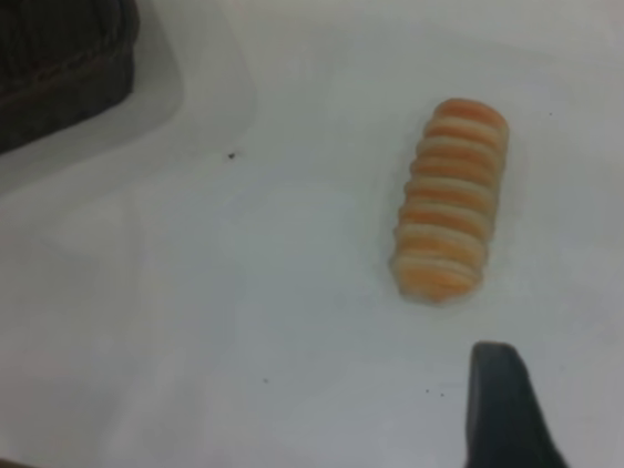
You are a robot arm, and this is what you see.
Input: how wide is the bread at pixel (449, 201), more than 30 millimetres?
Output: yep
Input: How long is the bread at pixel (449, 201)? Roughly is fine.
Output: I'd say 143 millimetres.
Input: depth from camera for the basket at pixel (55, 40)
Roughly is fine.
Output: Approximately 557 millimetres.
